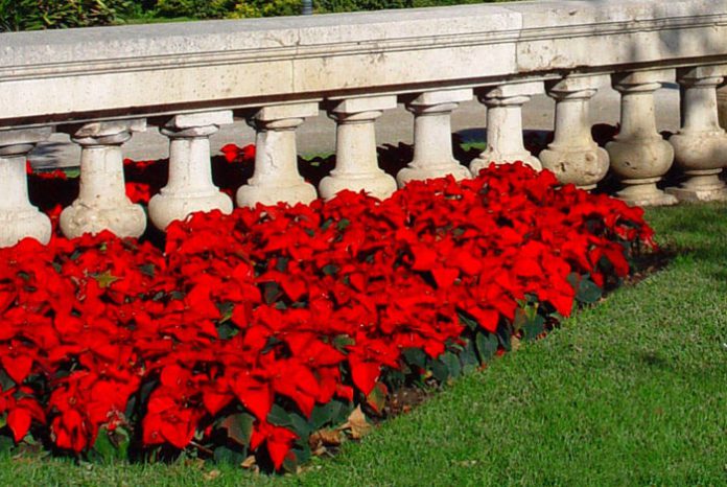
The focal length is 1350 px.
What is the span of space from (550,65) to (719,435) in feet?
8.38

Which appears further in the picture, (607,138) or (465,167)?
(607,138)

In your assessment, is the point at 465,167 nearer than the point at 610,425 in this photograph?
No

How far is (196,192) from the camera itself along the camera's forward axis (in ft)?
18.6

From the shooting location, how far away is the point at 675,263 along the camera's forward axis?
614 centimetres

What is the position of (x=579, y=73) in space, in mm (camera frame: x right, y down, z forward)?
(1051, -827, 6562)

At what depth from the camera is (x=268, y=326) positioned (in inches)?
175

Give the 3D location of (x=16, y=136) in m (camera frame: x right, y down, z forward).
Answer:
(-1.32, -0.41, 5.13)

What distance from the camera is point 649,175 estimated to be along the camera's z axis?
6.97 metres

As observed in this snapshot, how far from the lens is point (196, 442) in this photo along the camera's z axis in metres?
4.22

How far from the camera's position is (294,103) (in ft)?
18.8

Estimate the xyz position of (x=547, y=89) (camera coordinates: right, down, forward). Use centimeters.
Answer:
(91, -76, 663)

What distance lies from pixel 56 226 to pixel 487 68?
2.05 metres

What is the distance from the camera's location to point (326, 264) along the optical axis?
5039 mm

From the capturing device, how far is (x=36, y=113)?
16.6 ft

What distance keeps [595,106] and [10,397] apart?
34.1 feet

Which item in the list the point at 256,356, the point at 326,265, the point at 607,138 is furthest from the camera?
the point at 607,138

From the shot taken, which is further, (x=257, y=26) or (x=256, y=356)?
(x=257, y=26)

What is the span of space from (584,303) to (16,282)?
2.31 m

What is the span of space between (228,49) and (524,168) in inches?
63.4

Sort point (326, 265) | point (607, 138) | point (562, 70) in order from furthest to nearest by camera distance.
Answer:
point (607, 138)
point (562, 70)
point (326, 265)

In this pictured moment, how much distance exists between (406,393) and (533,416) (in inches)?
20.0

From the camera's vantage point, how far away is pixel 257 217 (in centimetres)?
545
